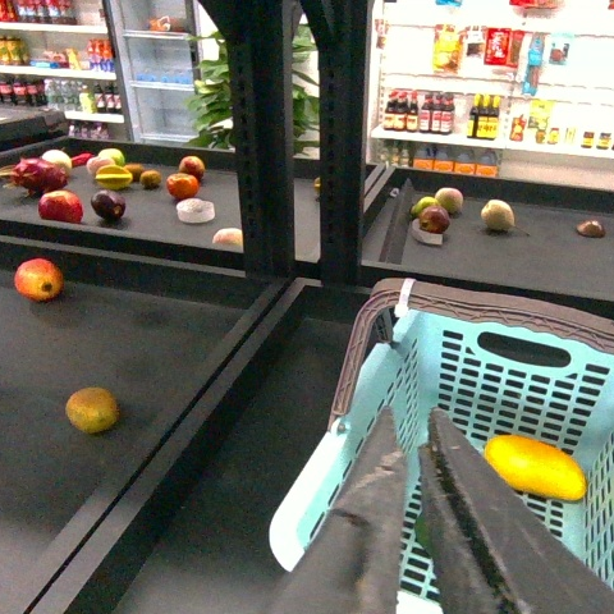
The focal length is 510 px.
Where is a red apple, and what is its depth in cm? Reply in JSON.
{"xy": [37, 280], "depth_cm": 95.6}
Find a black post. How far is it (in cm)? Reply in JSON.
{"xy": [256, 26], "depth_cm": 76.5}
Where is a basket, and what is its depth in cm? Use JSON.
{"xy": [512, 365], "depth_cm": 61.8}
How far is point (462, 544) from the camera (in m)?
0.077
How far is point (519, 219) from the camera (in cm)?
148.8
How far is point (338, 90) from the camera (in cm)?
78.2
